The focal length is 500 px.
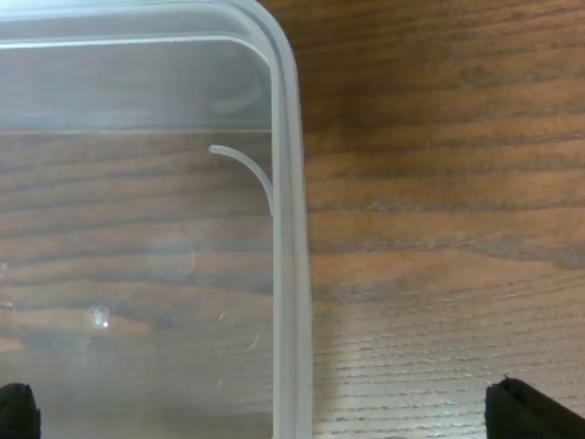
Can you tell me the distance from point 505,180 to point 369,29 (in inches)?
3.09

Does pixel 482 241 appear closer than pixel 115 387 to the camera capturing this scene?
Yes

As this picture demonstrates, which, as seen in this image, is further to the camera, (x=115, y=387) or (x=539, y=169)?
(x=115, y=387)

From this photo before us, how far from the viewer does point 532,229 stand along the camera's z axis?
18.9cm

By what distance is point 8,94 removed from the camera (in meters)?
0.219

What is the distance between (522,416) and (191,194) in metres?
0.154

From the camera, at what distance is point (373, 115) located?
0.646 ft

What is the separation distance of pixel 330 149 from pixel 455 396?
10.8cm

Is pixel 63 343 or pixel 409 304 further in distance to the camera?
pixel 63 343

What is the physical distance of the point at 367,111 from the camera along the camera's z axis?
0.197 metres

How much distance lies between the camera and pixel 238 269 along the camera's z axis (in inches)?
8.05

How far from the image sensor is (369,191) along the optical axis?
0.197 metres

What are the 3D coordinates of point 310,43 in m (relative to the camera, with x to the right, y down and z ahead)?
(0.007, -0.070, 0.200)

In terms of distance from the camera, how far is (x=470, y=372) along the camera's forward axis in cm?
19.2

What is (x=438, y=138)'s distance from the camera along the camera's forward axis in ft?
0.635

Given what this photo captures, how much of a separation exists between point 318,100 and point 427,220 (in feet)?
0.209

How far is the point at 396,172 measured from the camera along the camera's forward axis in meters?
0.196

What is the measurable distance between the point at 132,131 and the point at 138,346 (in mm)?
92

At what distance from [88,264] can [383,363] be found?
13.1 centimetres

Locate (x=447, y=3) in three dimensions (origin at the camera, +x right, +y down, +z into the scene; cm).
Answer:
(5.9, -8.3, 19.3)

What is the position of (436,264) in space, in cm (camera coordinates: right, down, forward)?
(5.6, 1.8, 19.4)
